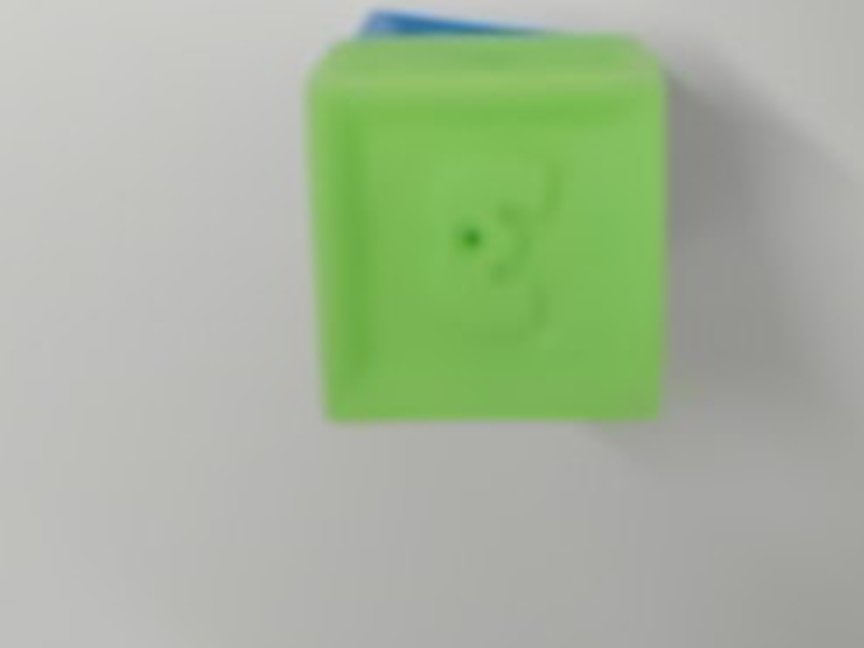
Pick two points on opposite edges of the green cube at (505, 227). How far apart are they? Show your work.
Real span ≈ 5.4 cm
Edge pixels: (316, 227), (662, 227)
Apparent span = 662 − 316 = 346 px
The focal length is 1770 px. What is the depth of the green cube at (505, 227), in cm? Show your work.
Depth = focal length × real span / apparent span = 1770 × 5.4 / 346 = 27.6 cm
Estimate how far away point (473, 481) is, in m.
0.394
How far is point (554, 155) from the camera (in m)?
0.271
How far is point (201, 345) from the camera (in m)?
0.384
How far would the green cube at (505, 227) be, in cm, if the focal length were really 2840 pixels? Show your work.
Depth = focal length × real span / apparent span = 2840 × 5.4 / 346 = 44.3 cm
